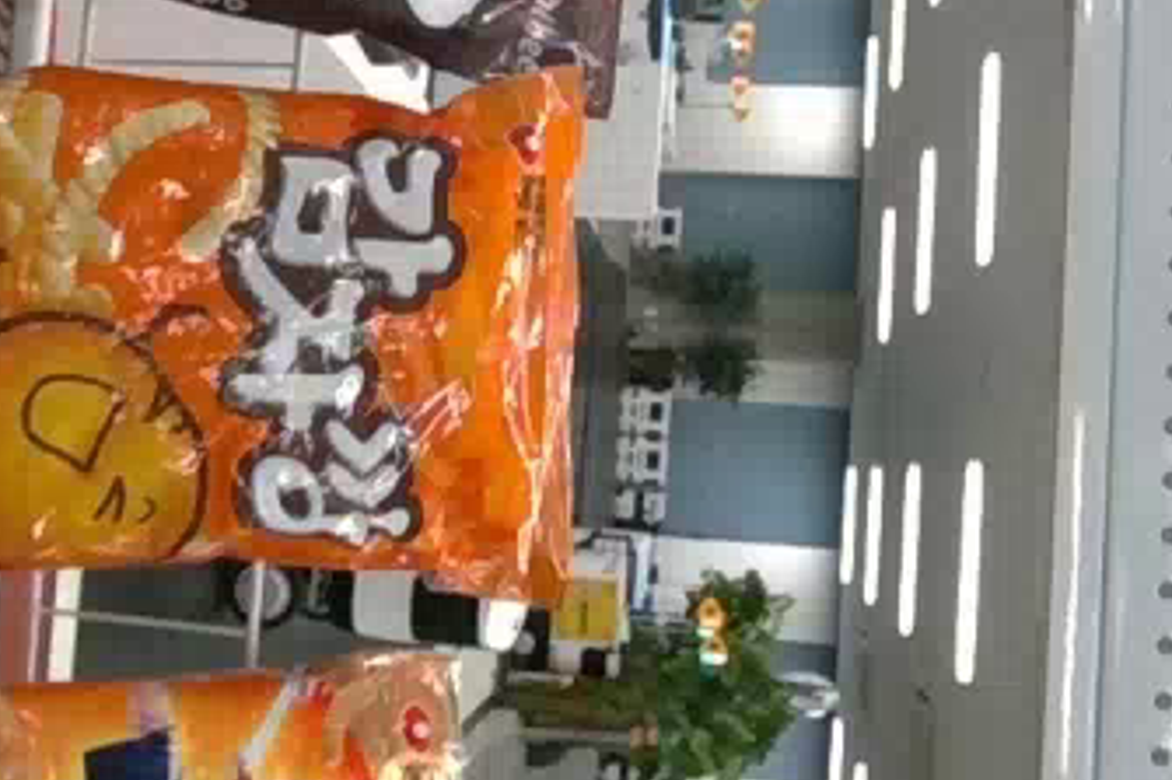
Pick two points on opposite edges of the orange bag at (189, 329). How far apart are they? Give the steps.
Physical size ≈ 13.2 cm
Edges: (177, 559), (202, 88)
Size in the image = √((202 - 177)² + (559 - 88)²) = 472 px
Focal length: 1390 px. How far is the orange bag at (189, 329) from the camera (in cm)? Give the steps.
Depth = focal length · physical size / size in the image = 1390 · 13.2 / 472 = 38.9 cm
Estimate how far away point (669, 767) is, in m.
6.946
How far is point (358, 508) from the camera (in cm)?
40.1
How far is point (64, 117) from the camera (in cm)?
36.9
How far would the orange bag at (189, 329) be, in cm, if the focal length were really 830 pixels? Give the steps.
Depth = focal length · physical size / size in the image = 830 · 13.2 / 472 = 23.2 cm
